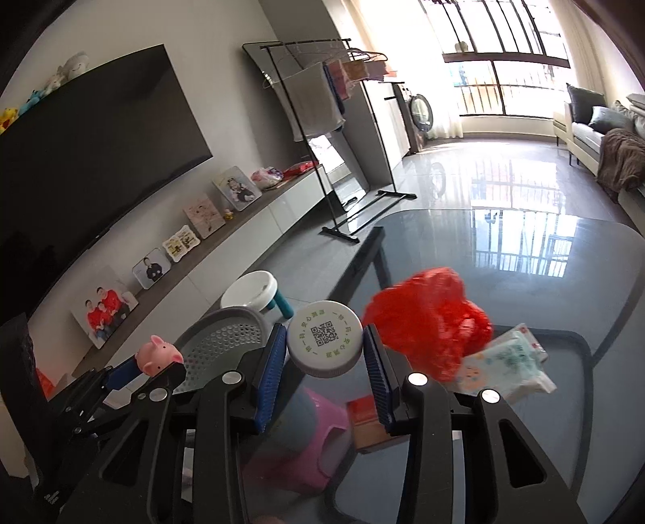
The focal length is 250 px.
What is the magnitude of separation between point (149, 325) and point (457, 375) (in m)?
0.987

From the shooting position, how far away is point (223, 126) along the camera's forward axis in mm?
1197

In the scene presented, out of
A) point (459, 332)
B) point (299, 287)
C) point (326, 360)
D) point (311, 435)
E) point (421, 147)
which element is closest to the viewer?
point (326, 360)

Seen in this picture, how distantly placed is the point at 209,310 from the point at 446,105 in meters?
3.237

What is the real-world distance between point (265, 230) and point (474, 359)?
114.8cm

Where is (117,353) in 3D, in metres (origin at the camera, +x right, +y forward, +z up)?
(-0.768, 0.648, -0.293)

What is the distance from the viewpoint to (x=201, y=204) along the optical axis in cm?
109.8

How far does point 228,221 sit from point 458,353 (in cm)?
123.0

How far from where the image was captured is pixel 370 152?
66.97 inches

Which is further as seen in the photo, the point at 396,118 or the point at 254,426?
the point at 396,118

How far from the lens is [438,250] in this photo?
401 mm

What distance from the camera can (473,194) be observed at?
1.394m

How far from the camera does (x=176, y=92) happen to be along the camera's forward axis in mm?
836

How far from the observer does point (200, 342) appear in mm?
451

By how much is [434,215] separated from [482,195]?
49.34 inches

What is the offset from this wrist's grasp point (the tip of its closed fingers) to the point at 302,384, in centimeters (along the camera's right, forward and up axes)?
(-2.9, 17.1, -10.6)

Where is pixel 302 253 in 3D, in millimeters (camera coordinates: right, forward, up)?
(-122, 1461, 129)

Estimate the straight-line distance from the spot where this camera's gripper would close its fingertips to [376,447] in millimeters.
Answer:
136

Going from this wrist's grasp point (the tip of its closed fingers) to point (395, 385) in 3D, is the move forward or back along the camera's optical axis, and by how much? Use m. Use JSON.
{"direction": "back", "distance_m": 0.056}

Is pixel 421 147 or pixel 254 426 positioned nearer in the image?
pixel 254 426

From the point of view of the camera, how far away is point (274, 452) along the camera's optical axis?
0.233m

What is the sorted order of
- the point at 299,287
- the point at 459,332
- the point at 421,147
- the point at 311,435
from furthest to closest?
the point at 421,147
the point at 299,287
the point at 311,435
the point at 459,332

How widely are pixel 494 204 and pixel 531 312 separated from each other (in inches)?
53.59

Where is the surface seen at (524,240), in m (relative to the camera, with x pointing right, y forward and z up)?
(0.358, 0.330, 0.063)

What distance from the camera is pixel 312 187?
1.423m

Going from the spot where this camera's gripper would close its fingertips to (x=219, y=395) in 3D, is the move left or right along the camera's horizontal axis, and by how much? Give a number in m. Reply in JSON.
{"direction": "left", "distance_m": 0.033}

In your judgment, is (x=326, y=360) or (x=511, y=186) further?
(x=511, y=186)
